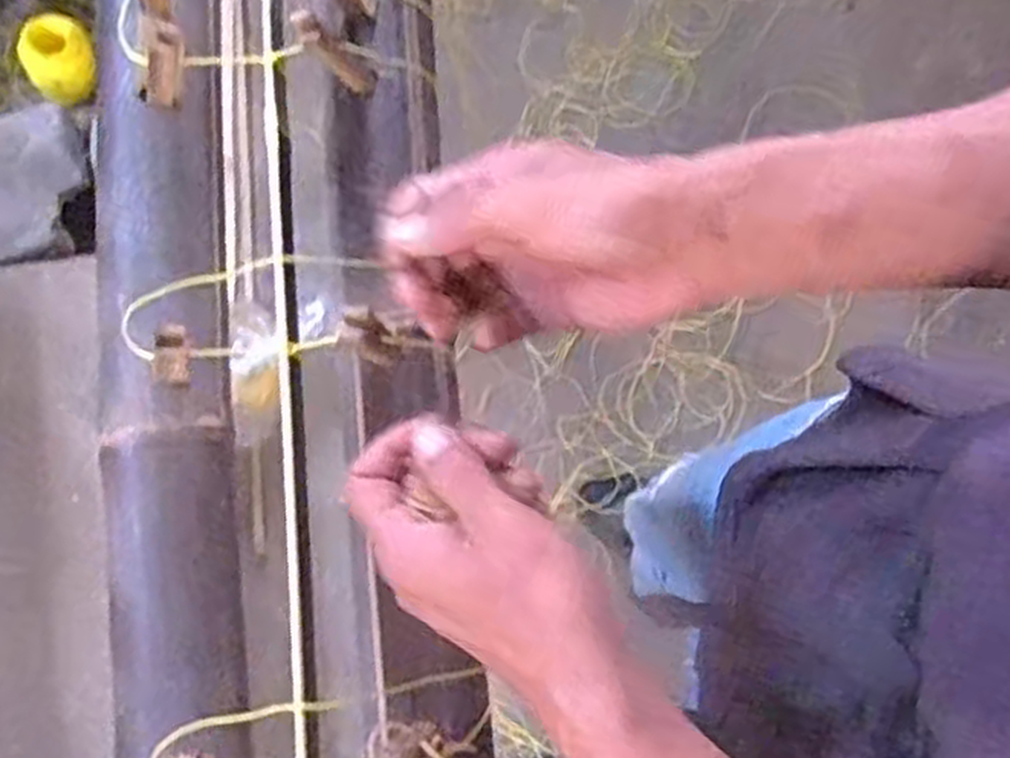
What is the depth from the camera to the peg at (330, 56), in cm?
46.0
